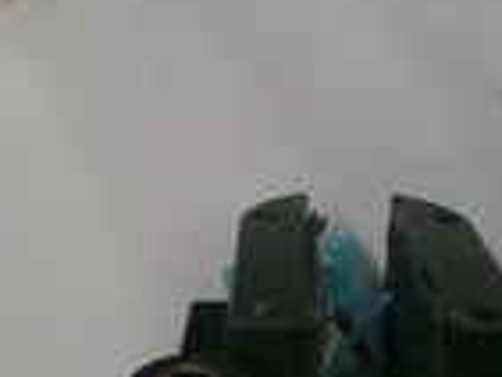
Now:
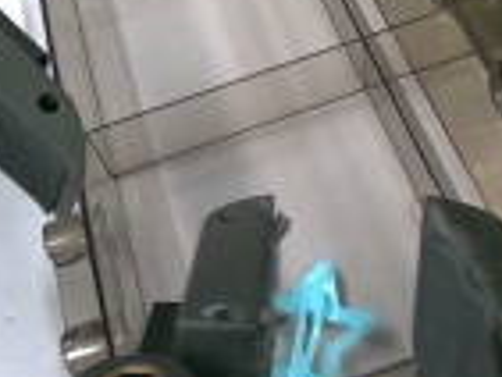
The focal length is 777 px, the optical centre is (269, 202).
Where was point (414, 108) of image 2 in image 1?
out of view
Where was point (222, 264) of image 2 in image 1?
on the gripper
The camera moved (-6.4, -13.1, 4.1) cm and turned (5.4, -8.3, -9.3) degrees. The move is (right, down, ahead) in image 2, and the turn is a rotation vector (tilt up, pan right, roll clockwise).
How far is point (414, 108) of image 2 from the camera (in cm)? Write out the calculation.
Same point in image 1: out of view, so can't triangulate
Estimated depth: about 18.3 cm
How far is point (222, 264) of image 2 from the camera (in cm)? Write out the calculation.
Same point in image 1: it moves with the camera, so can't triangulate
Estimated depth: about 8.4 cm
